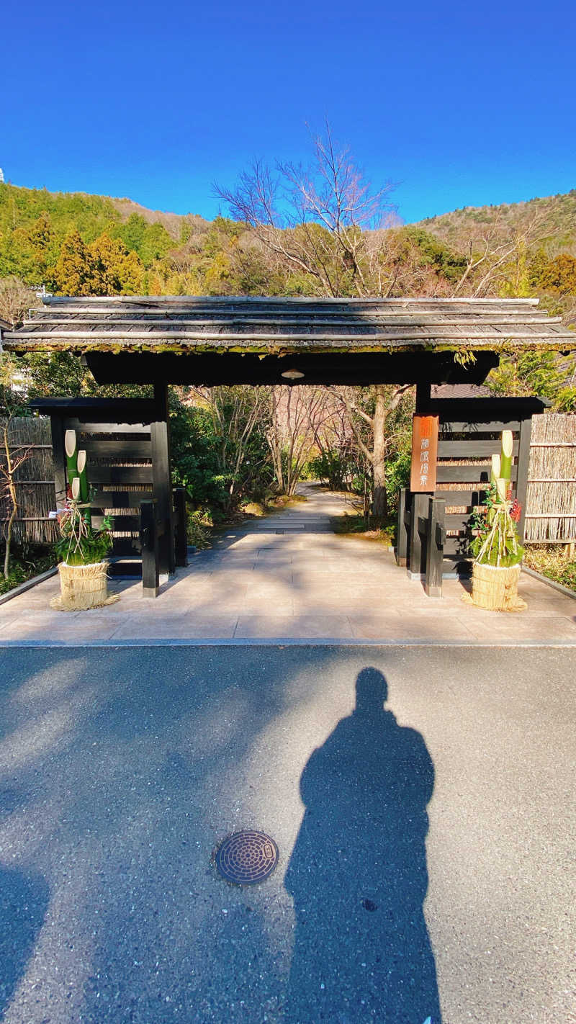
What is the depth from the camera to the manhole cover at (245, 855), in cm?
189.8
